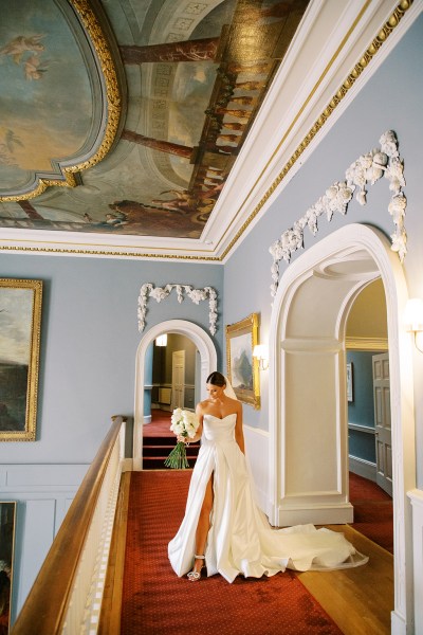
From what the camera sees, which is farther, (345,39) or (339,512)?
(339,512)

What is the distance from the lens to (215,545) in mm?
4352

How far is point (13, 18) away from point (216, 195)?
4.30 meters

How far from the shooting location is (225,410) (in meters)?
4.65

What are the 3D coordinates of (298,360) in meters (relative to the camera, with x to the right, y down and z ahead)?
(1.22, 0.60, 6.30)

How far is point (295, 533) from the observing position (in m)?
5.23

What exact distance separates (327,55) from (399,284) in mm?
2200

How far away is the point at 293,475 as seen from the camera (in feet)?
20.1

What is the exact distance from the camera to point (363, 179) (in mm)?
3836

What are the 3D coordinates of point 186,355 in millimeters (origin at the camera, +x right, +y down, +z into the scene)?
(-969, 1464, 17594)

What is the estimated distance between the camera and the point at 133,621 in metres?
3.54

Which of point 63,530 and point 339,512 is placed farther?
point 339,512

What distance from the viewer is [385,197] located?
11.6ft

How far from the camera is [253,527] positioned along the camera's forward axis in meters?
4.41

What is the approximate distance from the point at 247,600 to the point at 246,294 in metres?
5.17

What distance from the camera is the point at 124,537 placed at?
5340 mm

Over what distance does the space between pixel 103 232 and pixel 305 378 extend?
568 centimetres

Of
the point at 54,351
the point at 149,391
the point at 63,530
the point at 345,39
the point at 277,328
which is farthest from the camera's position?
the point at 149,391

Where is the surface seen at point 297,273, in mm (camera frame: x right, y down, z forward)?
(1024, -521, 5359)

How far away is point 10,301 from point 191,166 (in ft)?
17.5

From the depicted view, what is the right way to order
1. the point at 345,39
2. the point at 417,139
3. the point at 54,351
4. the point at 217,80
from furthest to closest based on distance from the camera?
the point at 54,351
the point at 217,80
the point at 345,39
the point at 417,139

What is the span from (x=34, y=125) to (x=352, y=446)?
9.68 metres

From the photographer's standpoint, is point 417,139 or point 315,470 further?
point 315,470
